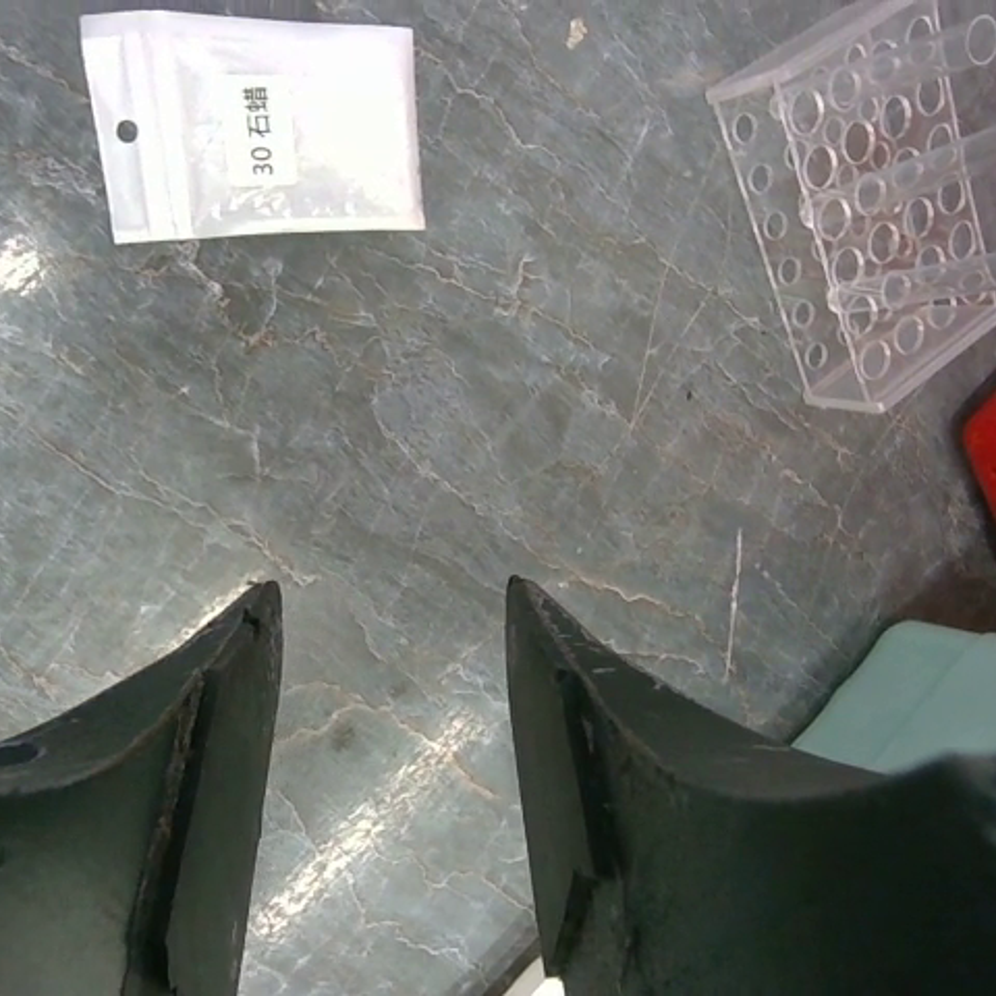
gripper right or left of the barcode label at x=258, y=102?
=> right
moving the gripper 20 centimetres forward: do the fingertips end up past the barcode label at x=258, y=102? Write 1 for yes and 0 for no.
=> 1
